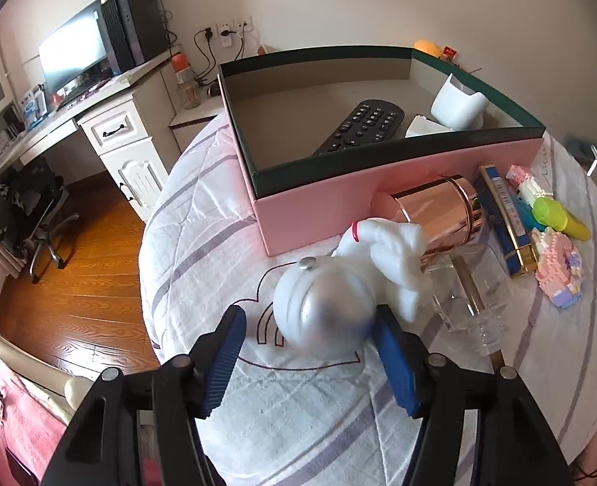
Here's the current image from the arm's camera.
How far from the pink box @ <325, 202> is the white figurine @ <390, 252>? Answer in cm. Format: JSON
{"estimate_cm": 5.0}
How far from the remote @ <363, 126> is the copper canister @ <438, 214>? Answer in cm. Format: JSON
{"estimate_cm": 11.4}
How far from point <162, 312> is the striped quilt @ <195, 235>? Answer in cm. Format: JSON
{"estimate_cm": 5.4}
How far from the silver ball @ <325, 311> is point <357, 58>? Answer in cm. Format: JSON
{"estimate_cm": 33.5}
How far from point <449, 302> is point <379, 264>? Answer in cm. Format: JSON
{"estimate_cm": 6.0}
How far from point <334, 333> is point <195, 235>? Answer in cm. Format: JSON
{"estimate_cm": 11.2}
